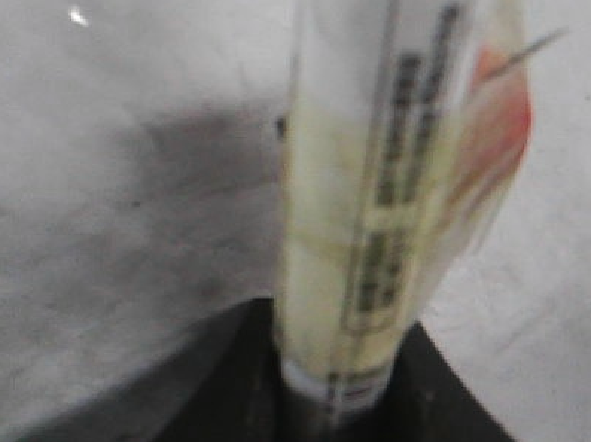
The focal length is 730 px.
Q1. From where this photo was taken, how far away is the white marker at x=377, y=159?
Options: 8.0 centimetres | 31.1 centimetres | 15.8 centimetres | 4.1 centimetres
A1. 8.0 centimetres

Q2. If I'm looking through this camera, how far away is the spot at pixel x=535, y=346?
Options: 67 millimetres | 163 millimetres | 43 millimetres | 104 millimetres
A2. 163 millimetres

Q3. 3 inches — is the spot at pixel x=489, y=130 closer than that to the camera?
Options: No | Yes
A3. No

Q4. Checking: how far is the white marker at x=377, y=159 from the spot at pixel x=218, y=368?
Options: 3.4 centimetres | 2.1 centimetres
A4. 3.4 centimetres

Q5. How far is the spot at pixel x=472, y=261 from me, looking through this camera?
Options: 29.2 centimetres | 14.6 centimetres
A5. 14.6 centimetres

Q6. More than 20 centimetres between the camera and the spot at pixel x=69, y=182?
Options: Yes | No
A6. No

